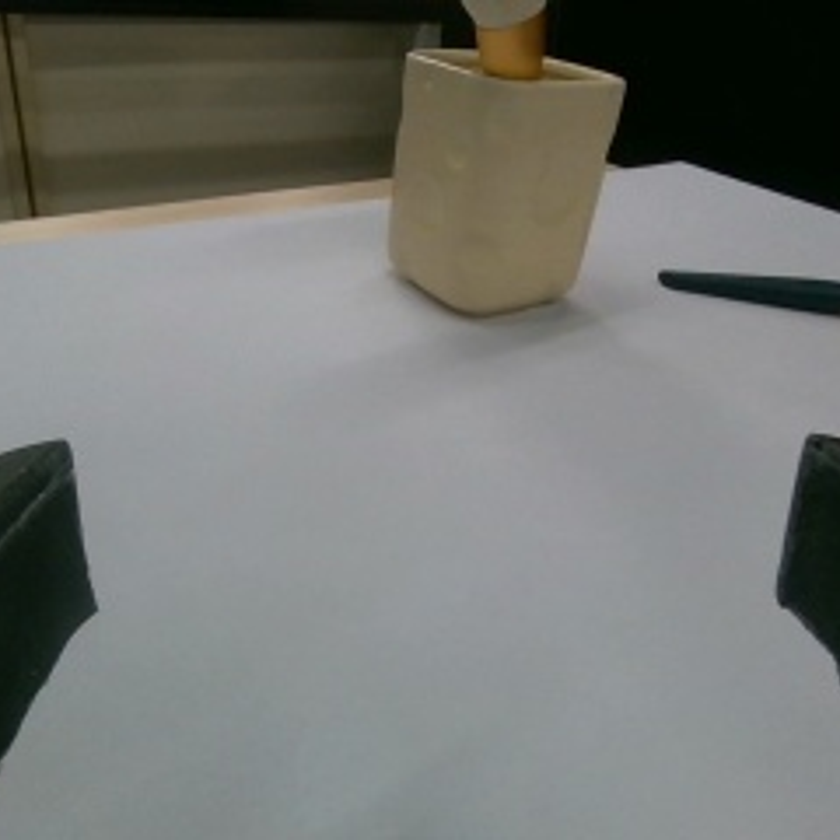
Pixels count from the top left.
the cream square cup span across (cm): 9.6
